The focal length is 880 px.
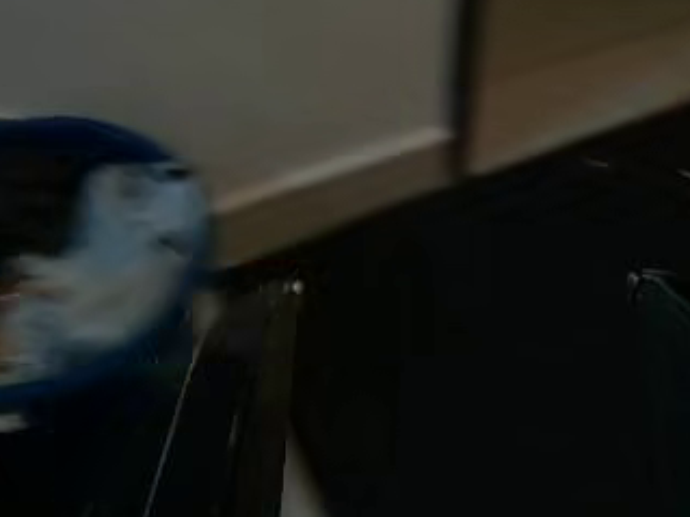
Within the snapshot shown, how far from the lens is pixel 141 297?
2.449 feet

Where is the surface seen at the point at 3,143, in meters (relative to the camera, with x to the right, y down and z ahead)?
(-0.315, -0.107, 0.831)

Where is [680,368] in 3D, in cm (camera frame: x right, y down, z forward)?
(3.6, 1.2, 9.4)

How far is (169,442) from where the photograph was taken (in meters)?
0.078

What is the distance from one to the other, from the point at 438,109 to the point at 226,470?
1045 mm

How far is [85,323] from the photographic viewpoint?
0.745 metres

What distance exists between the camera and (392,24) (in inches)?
38.12

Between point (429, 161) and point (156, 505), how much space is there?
1078 millimetres

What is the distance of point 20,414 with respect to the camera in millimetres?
692

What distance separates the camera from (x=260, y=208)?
3.451ft

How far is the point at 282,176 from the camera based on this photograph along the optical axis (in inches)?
41.56

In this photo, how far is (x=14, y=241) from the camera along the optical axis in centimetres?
80.1

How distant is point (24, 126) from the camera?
83.3 centimetres

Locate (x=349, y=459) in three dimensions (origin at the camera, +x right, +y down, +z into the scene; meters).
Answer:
(0.006, 0.203, 0.922)
